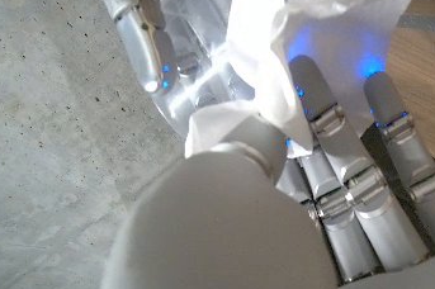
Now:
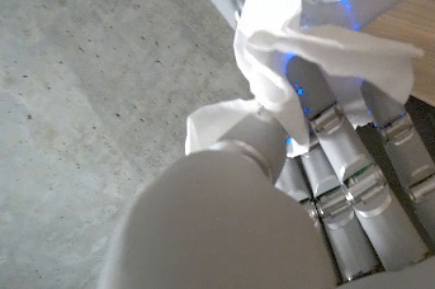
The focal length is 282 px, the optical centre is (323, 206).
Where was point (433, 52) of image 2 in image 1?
[434, 100]
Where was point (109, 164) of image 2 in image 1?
[78, 149]
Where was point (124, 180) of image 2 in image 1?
[91, 169]
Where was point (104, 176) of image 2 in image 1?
[69, 161]
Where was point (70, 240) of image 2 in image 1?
[15, 223]
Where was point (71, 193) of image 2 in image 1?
[27, 172]
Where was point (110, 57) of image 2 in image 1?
[100, 39]
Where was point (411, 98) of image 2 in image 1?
hidden
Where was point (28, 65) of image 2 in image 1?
[4, 28]
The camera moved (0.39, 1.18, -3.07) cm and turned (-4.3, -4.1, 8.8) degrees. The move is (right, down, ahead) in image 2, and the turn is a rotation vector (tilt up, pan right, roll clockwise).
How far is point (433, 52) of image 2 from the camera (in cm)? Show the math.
Match in image 1: (434, 100)
Lens distortion: small, but non-square pixels can throw off triangulation
Depth by eye ≈ 44.6 cm
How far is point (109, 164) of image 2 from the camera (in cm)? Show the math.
Match in image 1: (78, 149)
Lens distortion: small
With the camera's turn undone = (78, 149) rotated by (4.3, 4.1, -8.8) degrees = (102, 166)
Disparity in x = 102 − 109 = -7 px, too small to triangulate
Depth by eye ≈ 82.2 cm
